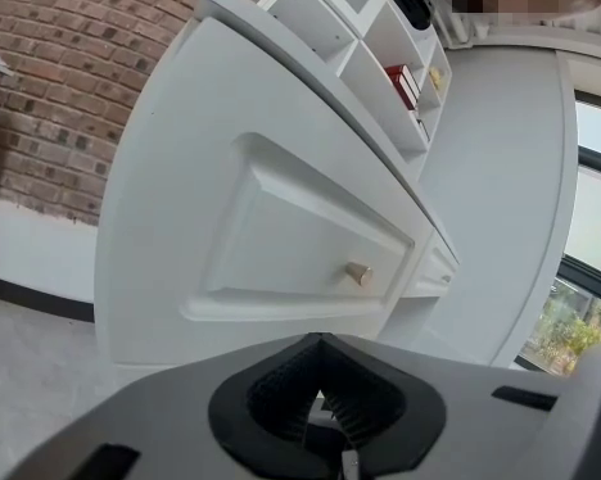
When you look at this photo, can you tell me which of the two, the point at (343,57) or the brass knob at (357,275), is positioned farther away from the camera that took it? The point at (343,57), it's more distant.
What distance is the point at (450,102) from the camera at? Roughly 36.3 inches from the viewpoint.
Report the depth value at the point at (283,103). 3.9 inches or so.
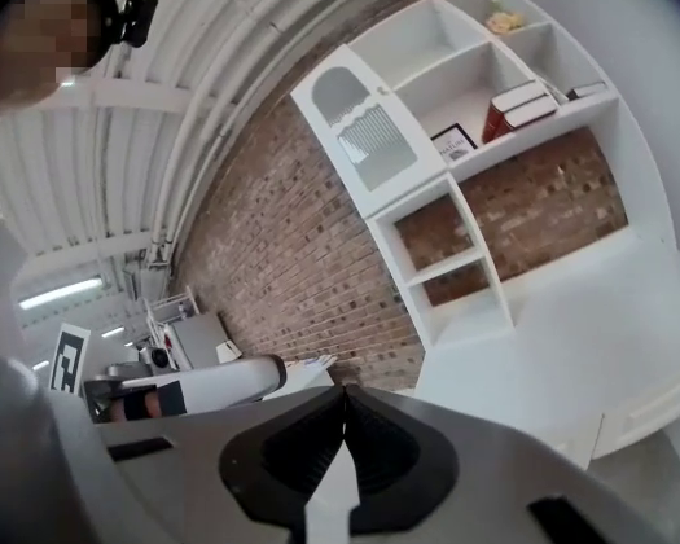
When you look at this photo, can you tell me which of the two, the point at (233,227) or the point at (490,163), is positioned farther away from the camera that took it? The point at (233,227), it's more distant.
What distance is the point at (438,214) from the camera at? Roughly 30.2 inches from the viewpoint.
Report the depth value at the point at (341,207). 40.0 inches or so.
